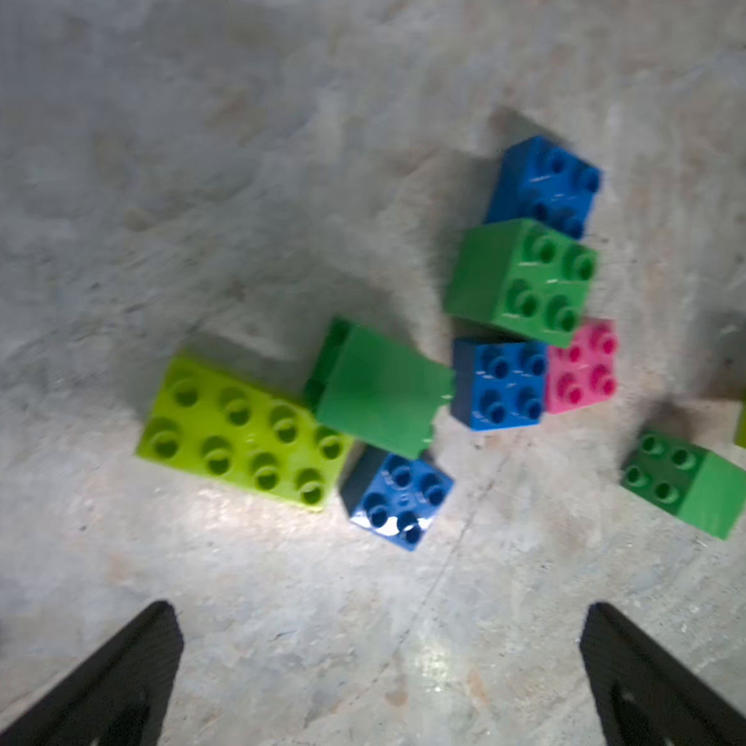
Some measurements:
Turning the picture 90 degrees anticlockwise into portrait, which half would hold the pink brick near (580, 367), the top or bottom?
top

If the camera had to dodge the studs-up green brick near (523, 282), which way should it dodge, left or right?
left

Measured horizontally, which side edge of the photo is a shorter distance from the pink brick near (580, 367): right or left?
right

If the gripper drifted off the studs-up green brick near (523, 282) and ended up over the lime oblong brick near (241, 434), which way did it drift, left or right?
left

If an outpainting tool extended the scene outward past the tipped green brick near (378, 393), away from the lime oblong brick near (241, 434), which border would grow, left or right?
right

